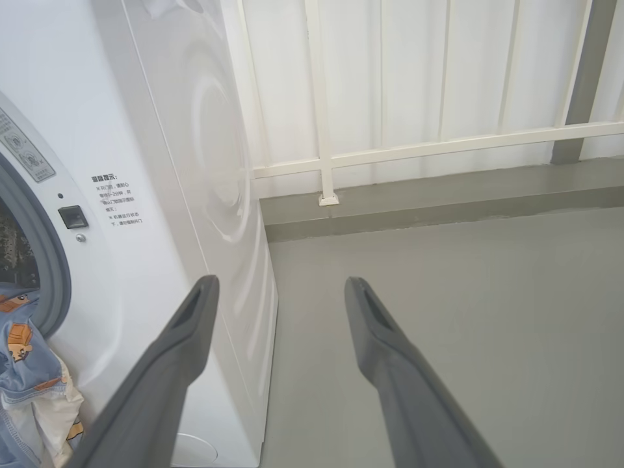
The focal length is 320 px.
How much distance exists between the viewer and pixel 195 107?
1.099ft

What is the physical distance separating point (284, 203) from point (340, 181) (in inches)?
7.99

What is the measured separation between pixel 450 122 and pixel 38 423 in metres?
1.124

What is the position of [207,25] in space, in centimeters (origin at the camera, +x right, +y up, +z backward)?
(-13.2, 26.8, -39.0)

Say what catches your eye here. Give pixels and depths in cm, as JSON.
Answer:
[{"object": "white railing", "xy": [442, 140], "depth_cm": 99.4}]

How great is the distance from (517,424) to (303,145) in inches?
31.44

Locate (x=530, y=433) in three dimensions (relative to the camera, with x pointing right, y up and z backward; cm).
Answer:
(32.5, -29.7, -49.9)

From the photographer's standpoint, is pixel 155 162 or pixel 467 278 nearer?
pixel 155 162

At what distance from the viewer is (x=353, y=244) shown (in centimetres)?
95.7

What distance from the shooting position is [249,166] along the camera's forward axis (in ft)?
1.907

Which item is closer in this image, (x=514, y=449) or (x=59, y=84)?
(x=59, y=84)

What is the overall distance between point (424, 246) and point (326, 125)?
0.435 m

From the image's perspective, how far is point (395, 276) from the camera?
82.5 centimetres

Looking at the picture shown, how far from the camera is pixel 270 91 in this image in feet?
2.901

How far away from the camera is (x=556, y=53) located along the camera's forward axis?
35.17 inches

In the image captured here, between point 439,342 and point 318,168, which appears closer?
point 439,342

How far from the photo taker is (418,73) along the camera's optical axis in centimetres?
89.6

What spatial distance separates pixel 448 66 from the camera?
885 millimetres
